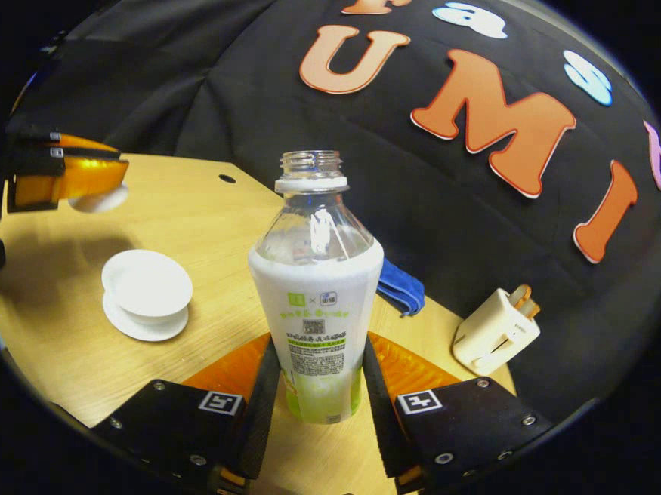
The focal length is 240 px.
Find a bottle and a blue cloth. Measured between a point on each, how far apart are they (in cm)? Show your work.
Bottle: pixel (317, 254), depth ≈ 8.1 cm
Blue cloth: pixel (401, 288), depth ≈ 44.1 cm
Offset across the image ≈ 20.4 cm
Depth offset = 44.1 − 8.1 = 36.0 cm
Distance = √(offset across the image² + depth offset²) = √(20.4² + 36.0²) = 41.4 cm
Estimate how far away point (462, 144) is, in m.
0.409
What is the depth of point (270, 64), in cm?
54.0
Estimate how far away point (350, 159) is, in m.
0.532
